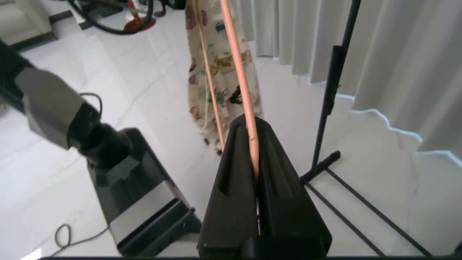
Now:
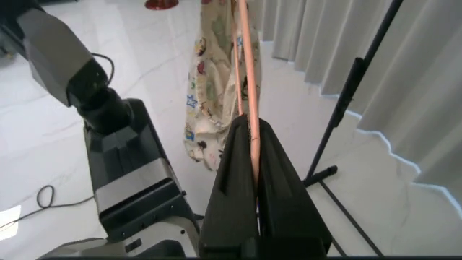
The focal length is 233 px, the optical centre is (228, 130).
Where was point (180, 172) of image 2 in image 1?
[188, 186]
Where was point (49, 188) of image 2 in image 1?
[65, 227]
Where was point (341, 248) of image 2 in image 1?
[357, 229]
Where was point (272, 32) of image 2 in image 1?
[252, 31]
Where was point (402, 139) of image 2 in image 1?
[397, 111]
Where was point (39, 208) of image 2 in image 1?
[59, 248]
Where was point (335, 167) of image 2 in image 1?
[338, 153]
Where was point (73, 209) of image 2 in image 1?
[92, 243]
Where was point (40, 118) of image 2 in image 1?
[44, 160]
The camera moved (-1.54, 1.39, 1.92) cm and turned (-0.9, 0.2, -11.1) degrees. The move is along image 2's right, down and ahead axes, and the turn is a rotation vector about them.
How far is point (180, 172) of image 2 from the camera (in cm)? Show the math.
Same point in image 1: (188, 186)
Lens distortion: small
With the camera's turn undone = (188, 186) rotated by (0.9, -0.2, 11.1) degrees = (178, 173)
Shift in x = 178 - 180 = -2 px, too small to triangulate
Estimated depth ≈ 126.0 cm
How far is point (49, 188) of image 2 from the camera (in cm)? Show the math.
Same point in image 1: (65, 227)
Lens distortion: small
With the camera's turn undone = (65, 227) rotated by (0.9, -0.2, 11.1) degrees = (49, 190)
Shift in y = 190 - 188 = 2 px, too small to triangulate
Estimated depth ≈ 122.0 cm
